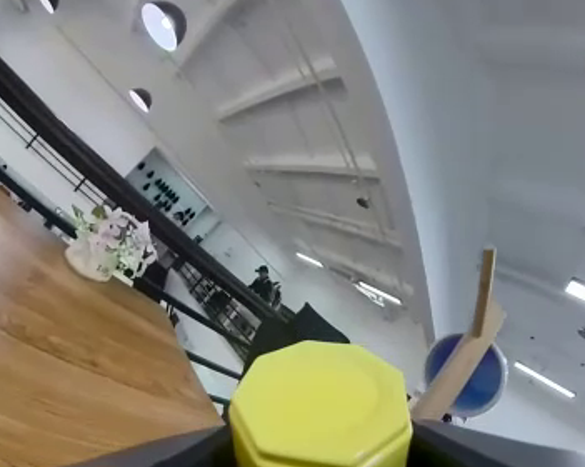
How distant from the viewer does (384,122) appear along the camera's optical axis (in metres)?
1.38

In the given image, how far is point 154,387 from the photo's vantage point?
333 mm

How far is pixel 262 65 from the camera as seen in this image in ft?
12.72

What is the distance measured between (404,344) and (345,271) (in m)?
2.21

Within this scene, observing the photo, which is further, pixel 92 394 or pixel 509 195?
pixel 509 195

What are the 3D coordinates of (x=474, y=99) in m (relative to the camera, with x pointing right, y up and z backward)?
(1.539, 1.276, -1.880)

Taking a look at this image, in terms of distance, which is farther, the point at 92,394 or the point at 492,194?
the point at 492,194

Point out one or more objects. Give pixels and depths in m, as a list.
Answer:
- yellow cup (320, 466): 0.043 m

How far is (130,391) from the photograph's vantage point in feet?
0.93

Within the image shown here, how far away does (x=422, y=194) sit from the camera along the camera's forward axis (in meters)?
1.73

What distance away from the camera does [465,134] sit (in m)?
1.93

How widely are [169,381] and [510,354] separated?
5.75 m

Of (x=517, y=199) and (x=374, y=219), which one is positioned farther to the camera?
(x=374, y=219)

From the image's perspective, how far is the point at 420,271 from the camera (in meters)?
2.18

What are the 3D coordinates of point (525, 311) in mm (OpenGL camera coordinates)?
(3575, -986, -2809)

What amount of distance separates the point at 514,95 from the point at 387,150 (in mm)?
1608

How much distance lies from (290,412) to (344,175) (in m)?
4.45

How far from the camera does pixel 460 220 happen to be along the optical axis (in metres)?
2.30
